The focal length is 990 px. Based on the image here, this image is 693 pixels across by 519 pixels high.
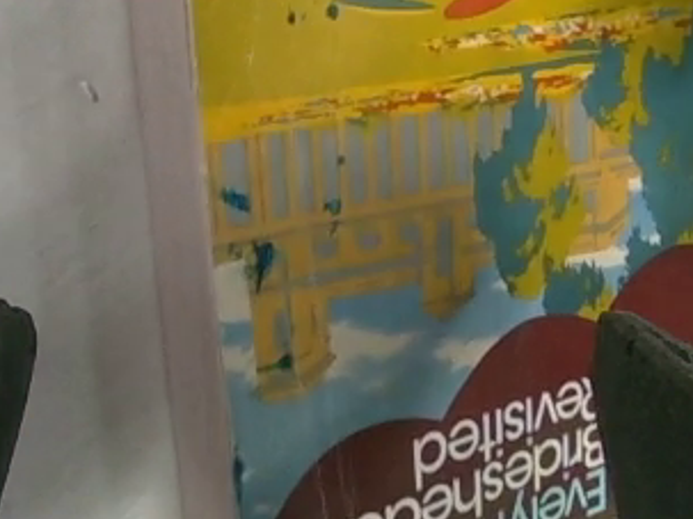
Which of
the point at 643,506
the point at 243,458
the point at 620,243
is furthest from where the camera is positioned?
the point at 620,243

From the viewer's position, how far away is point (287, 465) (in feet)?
0.510

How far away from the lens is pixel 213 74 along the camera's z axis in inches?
5.36

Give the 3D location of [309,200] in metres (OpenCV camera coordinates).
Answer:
(-0.006, -0.009, 0.149)

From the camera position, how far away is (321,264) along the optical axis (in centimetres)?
15.3

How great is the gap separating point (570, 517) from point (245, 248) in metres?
0.095

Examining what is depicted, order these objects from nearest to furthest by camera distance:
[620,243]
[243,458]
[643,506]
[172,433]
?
1. [643,506]
2. [243,458]
3. [172,433]
4. [620,243]

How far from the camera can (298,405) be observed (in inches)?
6.10

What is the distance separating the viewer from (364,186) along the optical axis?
0.509ft

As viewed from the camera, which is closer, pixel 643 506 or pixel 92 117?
pixel 643 506

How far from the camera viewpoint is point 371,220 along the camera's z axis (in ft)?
0.515

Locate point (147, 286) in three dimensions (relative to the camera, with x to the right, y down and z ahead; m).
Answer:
(-0.033, 0.004, 0.164)

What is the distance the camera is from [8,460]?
14.4 cm

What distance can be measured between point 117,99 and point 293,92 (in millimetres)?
30

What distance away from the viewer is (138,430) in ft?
0.551

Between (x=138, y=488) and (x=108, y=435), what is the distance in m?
0.011

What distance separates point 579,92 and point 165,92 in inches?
3.01

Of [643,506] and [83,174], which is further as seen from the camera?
[83,174]

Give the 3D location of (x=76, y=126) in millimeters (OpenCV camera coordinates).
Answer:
(-42, -21, 153)

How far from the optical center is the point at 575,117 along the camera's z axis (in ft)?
0.587

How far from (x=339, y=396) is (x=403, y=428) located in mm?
16

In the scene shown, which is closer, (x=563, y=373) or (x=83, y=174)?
(x=83, y=174)

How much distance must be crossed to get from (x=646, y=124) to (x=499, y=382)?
0.189 feet
